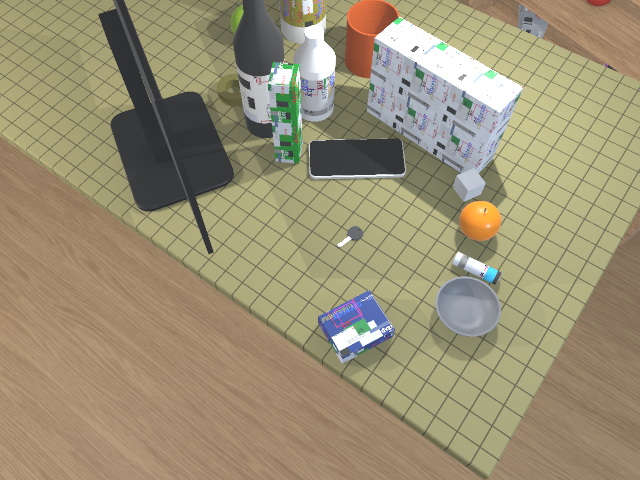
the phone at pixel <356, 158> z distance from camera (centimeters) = 100.1
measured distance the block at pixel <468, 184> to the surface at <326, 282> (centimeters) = 27.5
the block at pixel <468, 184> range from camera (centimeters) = 94.7
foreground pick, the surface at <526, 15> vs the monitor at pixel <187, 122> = monitor at pixel <187, 122>
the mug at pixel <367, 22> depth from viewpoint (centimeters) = 109.4
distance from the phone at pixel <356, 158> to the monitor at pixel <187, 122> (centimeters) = 30.5
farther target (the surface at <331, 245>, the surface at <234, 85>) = surface at <234, 85>
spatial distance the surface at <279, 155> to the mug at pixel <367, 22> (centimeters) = 31.8
